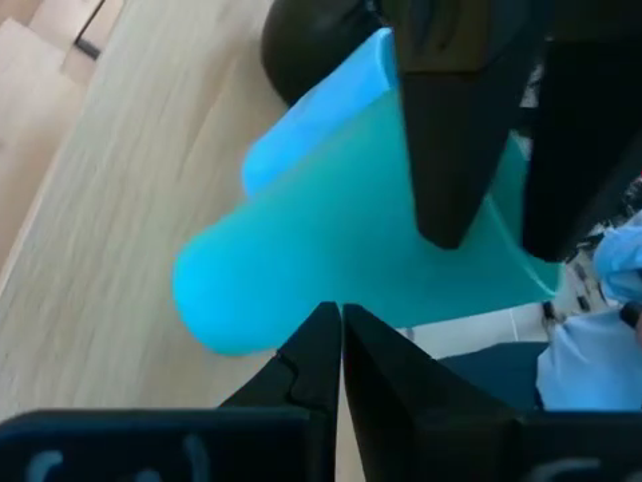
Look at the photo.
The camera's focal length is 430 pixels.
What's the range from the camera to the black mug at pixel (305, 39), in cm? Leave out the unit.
25.8

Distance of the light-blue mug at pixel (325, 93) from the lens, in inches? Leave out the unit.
7.4

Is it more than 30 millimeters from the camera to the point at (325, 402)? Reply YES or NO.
YES

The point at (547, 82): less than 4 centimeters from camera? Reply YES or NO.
NO

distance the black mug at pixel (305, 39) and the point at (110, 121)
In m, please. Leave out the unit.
0.132

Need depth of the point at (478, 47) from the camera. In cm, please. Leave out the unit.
6.9

